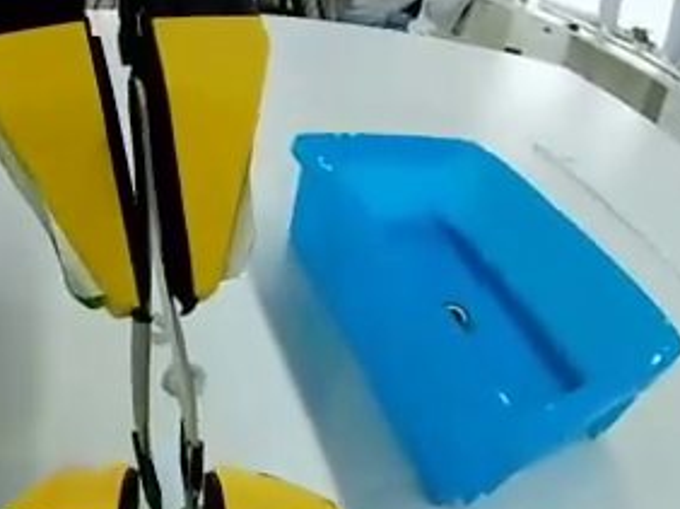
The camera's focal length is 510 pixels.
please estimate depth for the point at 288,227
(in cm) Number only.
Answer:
26.6
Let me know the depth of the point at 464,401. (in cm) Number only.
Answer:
14.3
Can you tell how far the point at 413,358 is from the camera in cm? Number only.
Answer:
16.6
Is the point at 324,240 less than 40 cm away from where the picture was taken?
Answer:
Yes.
